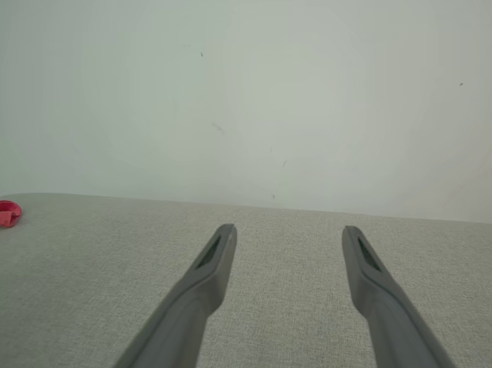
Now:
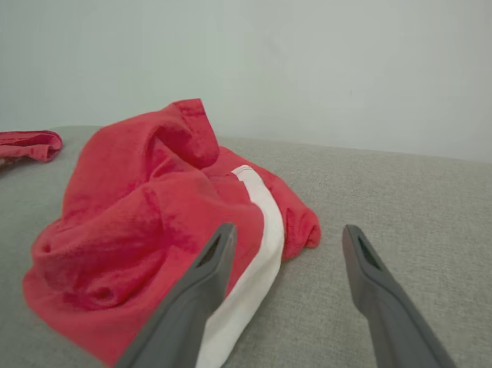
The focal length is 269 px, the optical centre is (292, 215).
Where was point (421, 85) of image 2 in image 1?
[335, 159]
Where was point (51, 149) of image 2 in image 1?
[13, 215]
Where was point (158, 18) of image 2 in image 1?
[117, 103]
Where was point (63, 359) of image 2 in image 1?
out of view
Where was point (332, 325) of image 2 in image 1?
[254, 330]
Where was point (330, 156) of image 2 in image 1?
[262, 216]
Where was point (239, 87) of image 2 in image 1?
[189, 159]
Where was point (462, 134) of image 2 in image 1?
[370, 194]
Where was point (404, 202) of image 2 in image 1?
[311, 246]
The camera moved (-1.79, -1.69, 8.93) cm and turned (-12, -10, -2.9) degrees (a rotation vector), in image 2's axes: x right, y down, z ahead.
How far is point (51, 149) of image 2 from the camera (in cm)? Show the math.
Same point in image 1: (13, 215)
Lens distortion: too large to triangulate
Estimated depth ≈ 34.3 cm
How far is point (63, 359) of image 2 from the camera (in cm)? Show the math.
Same point in image 1: out of view, so can't triangulate
Estimated depth ≈ 14.8 cm
